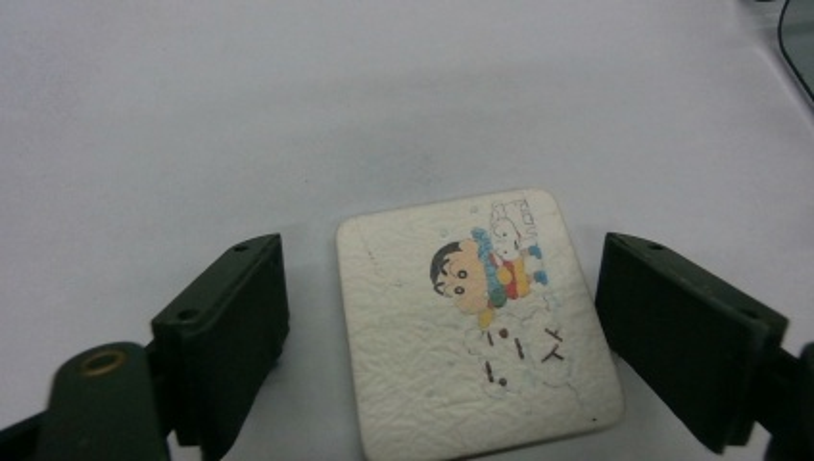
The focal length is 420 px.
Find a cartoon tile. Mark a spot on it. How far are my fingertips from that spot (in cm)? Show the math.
Where the fingertips would meet: at (442, 258), depth ≈ 11.4 cm
Cartoon tile: at (484, 369), depth ≈ 9.6 cm
Forward = object depth − fingertip depth = 9.6 − 11.4 = -1.8 cm
Right of the fingertips ≈ 0.8 cm
Down from the fingertips ≈ 2.5 cm
Straight-line distance = √(forward² + right² + down²) = √((-1.8)² + 0.8² + 2.5²) = 3.2 cm
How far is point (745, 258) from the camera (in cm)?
11.0
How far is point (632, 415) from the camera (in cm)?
9.4
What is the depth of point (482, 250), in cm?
10.6
